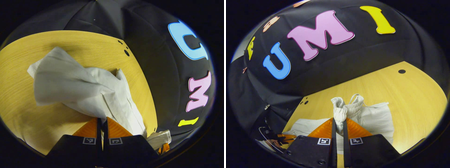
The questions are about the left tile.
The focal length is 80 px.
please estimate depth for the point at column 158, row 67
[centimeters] 37.2 cm
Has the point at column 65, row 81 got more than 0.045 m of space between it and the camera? yes
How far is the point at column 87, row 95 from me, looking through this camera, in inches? 4.8 in
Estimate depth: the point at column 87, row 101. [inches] 4.8 in
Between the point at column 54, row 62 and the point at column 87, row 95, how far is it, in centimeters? 9.0 cm
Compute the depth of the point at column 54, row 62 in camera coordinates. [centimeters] 9.6 cm
